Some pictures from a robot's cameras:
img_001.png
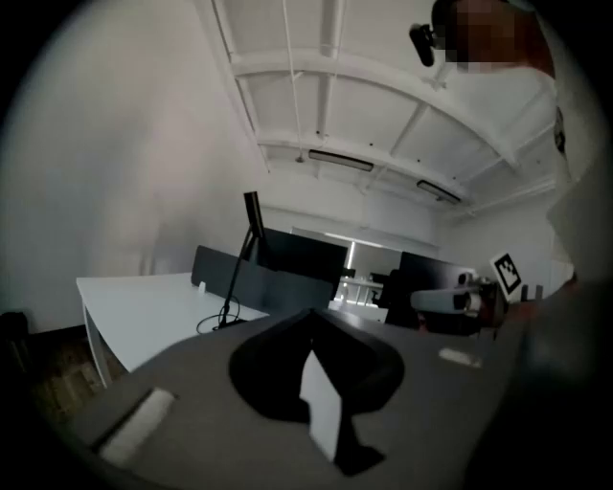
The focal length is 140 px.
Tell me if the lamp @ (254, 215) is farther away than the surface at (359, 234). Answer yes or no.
no
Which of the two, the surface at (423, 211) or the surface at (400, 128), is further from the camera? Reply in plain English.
I'd go with the surface at (423, 211).
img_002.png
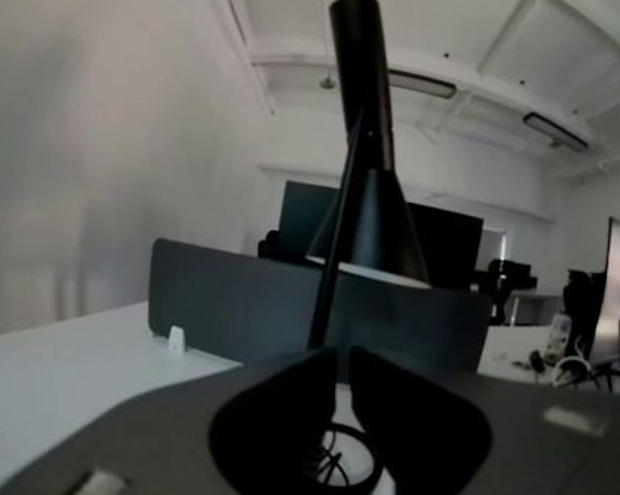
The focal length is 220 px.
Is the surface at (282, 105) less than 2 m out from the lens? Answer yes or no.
no
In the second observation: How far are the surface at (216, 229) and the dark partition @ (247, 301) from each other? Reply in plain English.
approx 2.10 m
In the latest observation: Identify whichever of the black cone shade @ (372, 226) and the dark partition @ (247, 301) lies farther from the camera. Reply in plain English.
It would be the dark partition.
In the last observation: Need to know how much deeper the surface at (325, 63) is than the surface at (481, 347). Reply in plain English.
My estimate is 1.80 m.
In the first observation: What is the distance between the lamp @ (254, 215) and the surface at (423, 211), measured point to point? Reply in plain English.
Approximately 4.94 m.
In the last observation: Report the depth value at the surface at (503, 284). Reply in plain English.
The camera is 2.13 m from the surface at (503, 284).
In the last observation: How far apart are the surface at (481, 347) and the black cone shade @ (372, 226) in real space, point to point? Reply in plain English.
Roughly 0.46 m in a straight line.
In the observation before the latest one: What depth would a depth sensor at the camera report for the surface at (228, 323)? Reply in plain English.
The camera is 0.47 m from the surface at (228, 323).
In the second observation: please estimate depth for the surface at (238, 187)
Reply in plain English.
About 2.70 m.
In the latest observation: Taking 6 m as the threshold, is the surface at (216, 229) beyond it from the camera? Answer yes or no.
no
